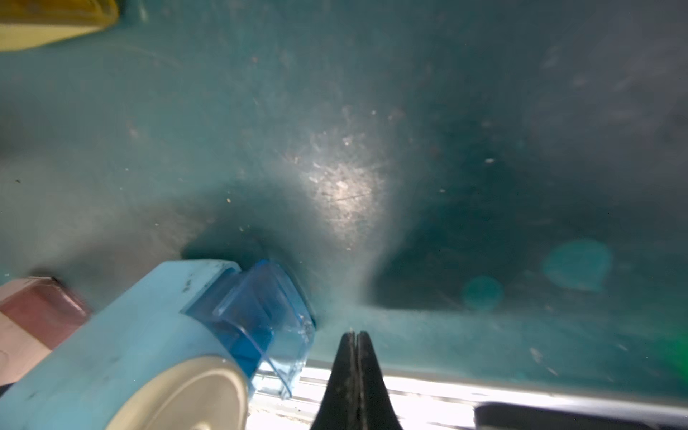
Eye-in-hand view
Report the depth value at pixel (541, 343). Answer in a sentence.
The depth of pixel (541, 343) is 90 mm.
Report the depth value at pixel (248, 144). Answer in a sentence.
The depth of pixel (248, 144) is 85 mm.
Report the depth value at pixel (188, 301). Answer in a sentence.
The depth of pixel (188, 301) is 102 mm.
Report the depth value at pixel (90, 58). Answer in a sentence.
The depth of pixel (90, 58) is 87 mm.
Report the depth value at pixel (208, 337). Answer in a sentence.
The depth of pixel (208, 337) is 93 mm.
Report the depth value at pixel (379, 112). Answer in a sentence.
The depth of pixel (379, 112) is 67 mm.
